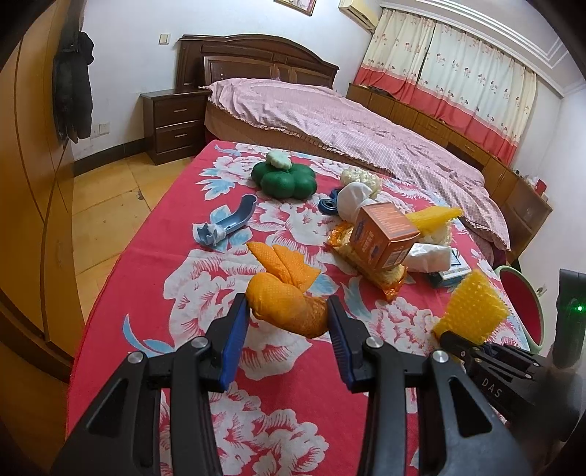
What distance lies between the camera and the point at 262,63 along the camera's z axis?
1612mm

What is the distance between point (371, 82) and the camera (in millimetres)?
2608

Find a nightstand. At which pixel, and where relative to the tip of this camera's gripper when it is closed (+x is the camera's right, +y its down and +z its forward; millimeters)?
(172, 124), offset (-807, -842, 1108)

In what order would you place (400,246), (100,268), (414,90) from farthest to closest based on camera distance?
(414,90)
(100,268)
(400,246)

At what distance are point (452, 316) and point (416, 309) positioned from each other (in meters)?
0.045

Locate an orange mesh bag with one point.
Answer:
(283, 296)

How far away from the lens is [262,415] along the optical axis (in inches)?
4.58

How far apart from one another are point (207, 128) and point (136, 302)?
63.02 inches

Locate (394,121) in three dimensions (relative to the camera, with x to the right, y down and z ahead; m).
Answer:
(1.460, -1.696, 2.585)

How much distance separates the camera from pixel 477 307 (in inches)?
5.65

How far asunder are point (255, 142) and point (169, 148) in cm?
70.3

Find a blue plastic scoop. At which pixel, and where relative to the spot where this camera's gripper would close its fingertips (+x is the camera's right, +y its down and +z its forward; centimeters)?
(229, 223), offset (-6.4, -5.4, 9.9)

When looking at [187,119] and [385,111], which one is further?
[385,111]

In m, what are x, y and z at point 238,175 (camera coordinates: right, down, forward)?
(-0.078, -0.102, 0.326)

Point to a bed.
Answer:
(329,120)

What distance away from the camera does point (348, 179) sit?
31.5cm

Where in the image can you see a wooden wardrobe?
(25, 182)

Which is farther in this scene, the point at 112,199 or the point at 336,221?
the point at 112,199

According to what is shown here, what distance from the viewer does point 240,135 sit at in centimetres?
120.8

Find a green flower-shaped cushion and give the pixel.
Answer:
(283, 178)

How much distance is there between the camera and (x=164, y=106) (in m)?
1.106

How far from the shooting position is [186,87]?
4.270 ft

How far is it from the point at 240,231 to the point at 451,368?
0.726 ft
